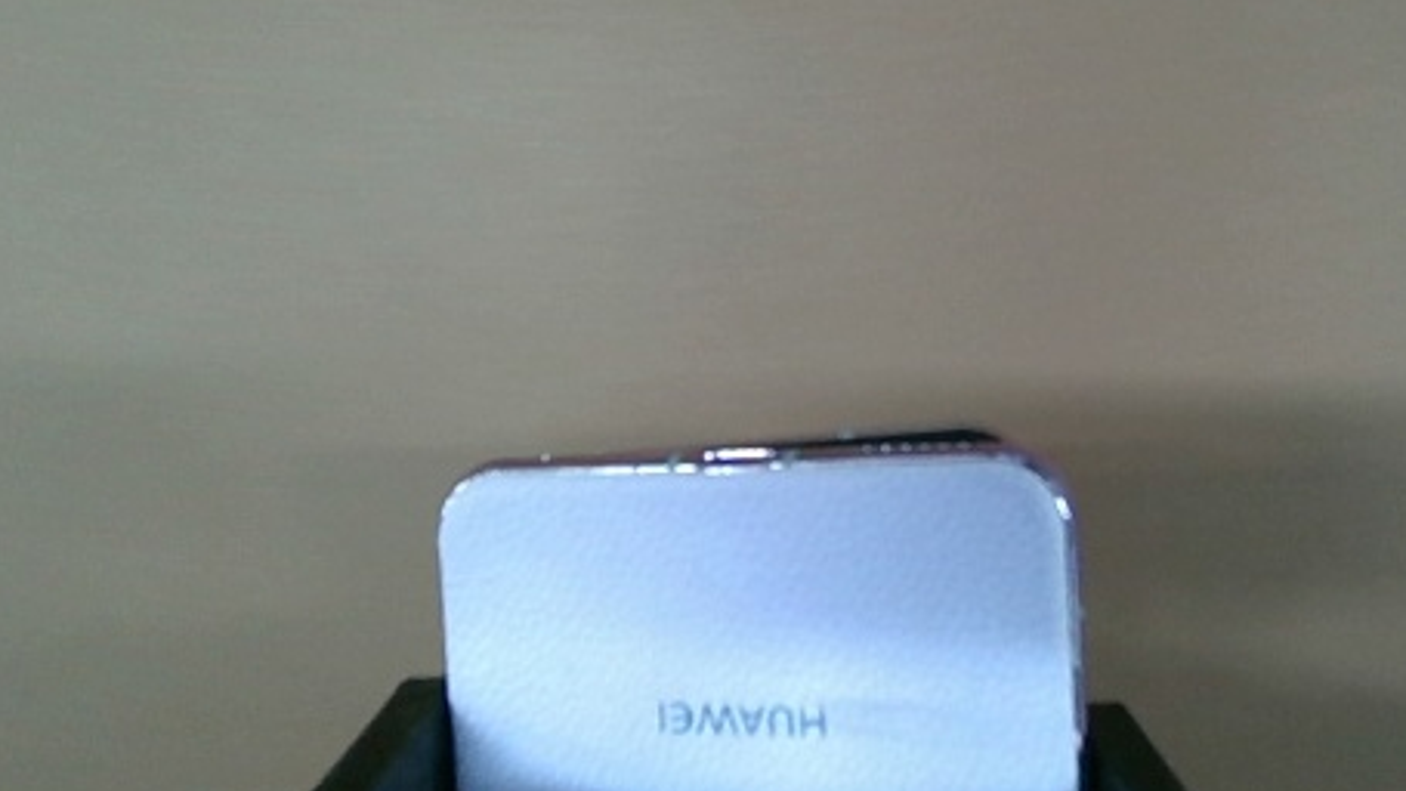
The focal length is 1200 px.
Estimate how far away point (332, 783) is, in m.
0.126
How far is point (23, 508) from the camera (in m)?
0.213
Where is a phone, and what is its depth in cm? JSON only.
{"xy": [767, 706], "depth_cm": 13.3}
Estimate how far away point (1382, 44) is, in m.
0.200
